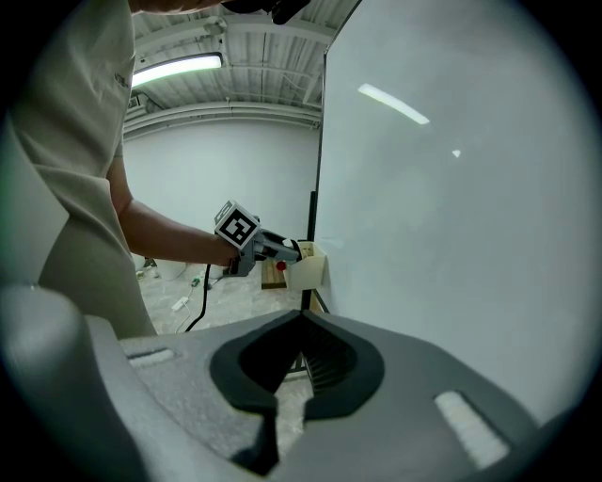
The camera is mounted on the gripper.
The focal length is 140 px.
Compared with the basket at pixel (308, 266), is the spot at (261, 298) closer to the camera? no
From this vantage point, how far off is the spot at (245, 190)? about 2.26m
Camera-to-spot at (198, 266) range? about 2.10m
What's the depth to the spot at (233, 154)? about 2.03m
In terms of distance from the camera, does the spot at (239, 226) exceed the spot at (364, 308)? yes
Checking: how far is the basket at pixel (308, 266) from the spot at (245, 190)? about 2.33m
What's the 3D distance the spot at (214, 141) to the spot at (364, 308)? about 2.89m
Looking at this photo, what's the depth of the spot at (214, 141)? about 1.87m
